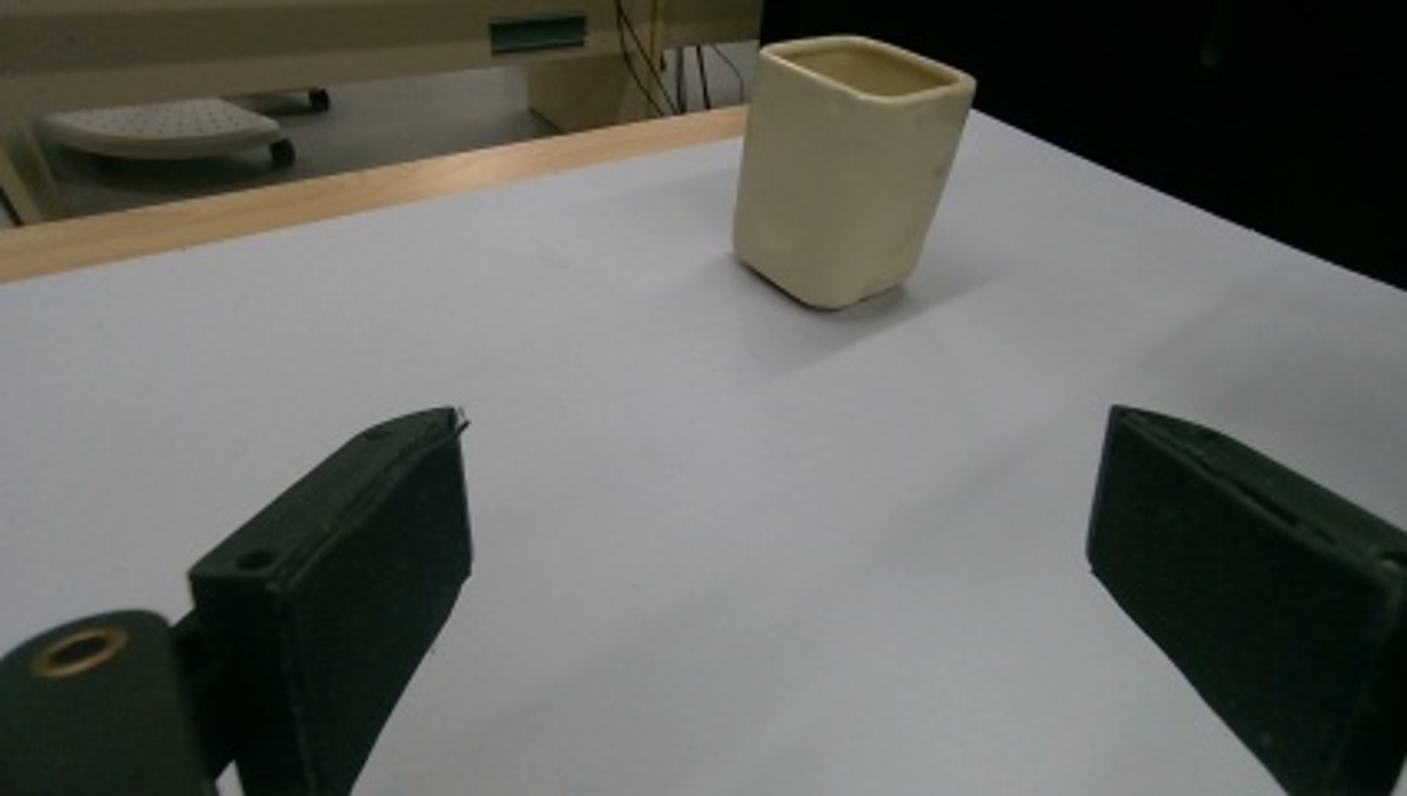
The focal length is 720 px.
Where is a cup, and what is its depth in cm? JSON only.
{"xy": [851, 164], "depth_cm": 30.5}
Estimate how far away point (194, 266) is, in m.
0.334
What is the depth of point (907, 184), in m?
0.323
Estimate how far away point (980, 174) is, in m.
0.528
